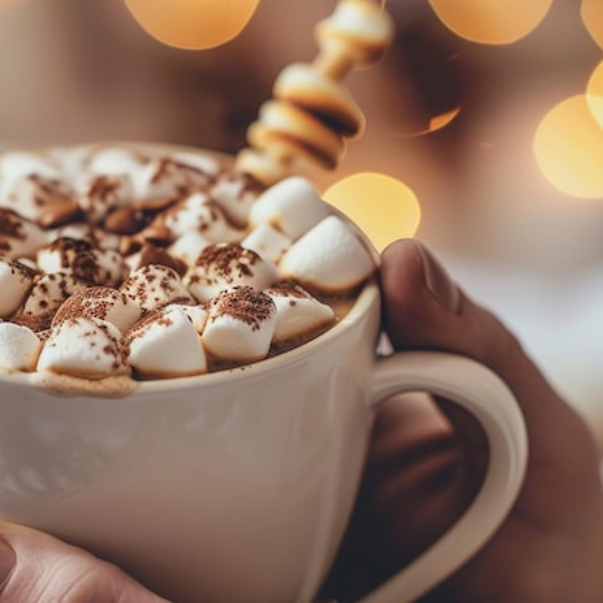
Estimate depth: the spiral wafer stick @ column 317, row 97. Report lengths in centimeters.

Maybe 35.5 cm.

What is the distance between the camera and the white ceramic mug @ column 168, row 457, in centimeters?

Roughly 26.9 cm.

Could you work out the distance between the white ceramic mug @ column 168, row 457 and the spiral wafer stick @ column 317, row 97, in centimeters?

12.1 cm

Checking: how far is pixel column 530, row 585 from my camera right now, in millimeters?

364 mm.

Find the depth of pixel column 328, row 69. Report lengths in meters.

I'd estimate 0.359 m.

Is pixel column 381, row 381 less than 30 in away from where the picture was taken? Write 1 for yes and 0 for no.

1

